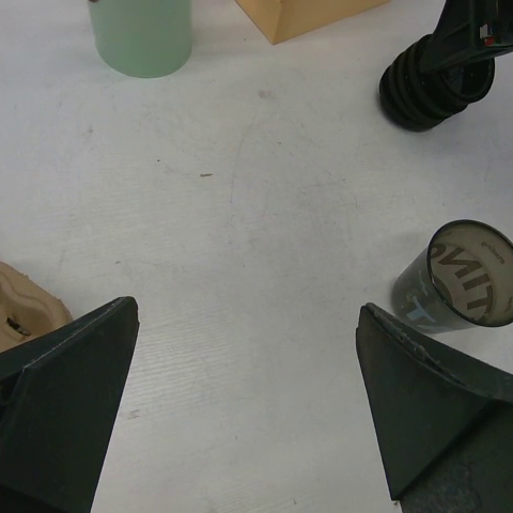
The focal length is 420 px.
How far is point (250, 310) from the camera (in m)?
0.379
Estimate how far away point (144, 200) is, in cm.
40.0
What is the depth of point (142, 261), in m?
0.378
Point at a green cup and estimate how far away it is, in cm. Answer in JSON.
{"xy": [141, 34], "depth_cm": 40.8}
